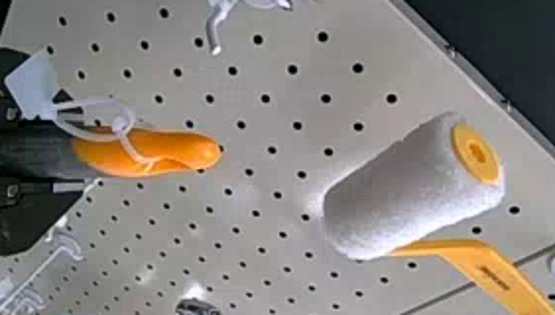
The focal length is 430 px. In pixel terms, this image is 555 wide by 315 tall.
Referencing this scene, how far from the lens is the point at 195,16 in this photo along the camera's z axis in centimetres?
27.1

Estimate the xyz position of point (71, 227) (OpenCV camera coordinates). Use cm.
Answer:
(-21.0, 7.1, 42.2)

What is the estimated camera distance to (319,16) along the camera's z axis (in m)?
0.254

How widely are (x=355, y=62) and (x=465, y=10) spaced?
7.3 cm

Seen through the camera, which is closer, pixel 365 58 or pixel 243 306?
pixel 365 58

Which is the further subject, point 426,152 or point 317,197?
point 317,197

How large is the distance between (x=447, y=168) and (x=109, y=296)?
0.431 metres

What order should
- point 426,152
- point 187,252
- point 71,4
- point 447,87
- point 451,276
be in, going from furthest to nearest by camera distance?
point 187,252, point 451,276, point 71,4, point 447,87, point 426,152

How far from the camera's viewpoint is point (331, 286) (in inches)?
14.83

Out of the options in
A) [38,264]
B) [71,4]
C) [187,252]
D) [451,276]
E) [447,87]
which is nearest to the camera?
[447,87]

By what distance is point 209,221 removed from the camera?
369mm

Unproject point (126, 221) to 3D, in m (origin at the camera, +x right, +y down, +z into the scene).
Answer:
(-0.143, 0.061, 0.396)

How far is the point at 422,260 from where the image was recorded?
0.337 m

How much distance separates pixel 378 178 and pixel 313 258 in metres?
0.191

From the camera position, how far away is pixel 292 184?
0.326 metres

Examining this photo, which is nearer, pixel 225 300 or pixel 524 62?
pixel 524 62

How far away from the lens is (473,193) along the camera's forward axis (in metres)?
0.165

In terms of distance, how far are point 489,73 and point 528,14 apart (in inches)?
1.58

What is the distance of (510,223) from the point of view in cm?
30.1

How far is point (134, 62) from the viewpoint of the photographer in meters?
0.299

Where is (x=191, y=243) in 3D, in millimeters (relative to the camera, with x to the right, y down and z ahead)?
(-79, 79, 390)

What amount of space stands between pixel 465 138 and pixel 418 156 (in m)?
0.021

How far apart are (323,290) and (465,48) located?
0.754ft
